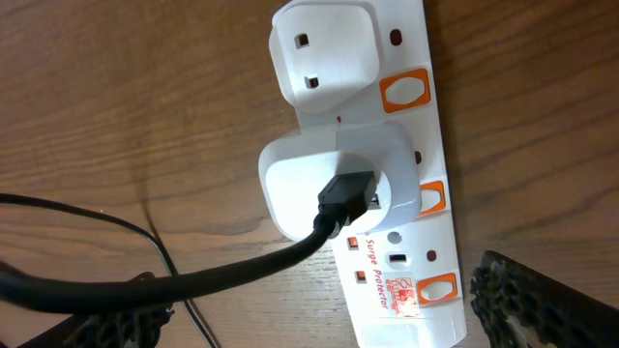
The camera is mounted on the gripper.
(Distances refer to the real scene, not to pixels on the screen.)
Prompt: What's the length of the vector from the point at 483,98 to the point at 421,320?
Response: 12.4 cm

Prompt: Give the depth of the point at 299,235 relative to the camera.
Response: 14.5 cm

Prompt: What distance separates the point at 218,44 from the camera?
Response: 18.2 cm

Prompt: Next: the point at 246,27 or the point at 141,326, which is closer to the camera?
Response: the point at 141,326

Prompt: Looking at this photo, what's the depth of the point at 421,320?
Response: 17.5 cm

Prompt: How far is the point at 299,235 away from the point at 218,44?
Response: 12.0 cm

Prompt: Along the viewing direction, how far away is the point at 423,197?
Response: 15.5 cm

